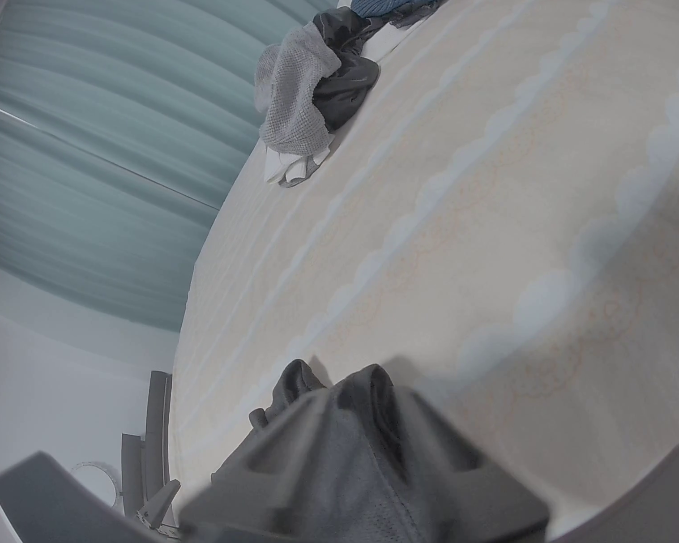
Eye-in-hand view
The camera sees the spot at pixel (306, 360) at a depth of 16 cm.
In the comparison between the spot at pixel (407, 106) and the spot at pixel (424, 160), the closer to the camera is the spot at pixel (424, 160).
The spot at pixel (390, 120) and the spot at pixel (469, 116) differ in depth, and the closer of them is the spot at pixel (469, 116).
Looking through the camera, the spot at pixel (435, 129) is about 13 cm away.
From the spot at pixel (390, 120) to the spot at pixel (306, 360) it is 20 cm.
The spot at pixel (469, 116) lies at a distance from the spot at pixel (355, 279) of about 12 cm.
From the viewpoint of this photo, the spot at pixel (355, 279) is 14 cm away.
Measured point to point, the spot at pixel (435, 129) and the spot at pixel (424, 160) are 3 cm apart.
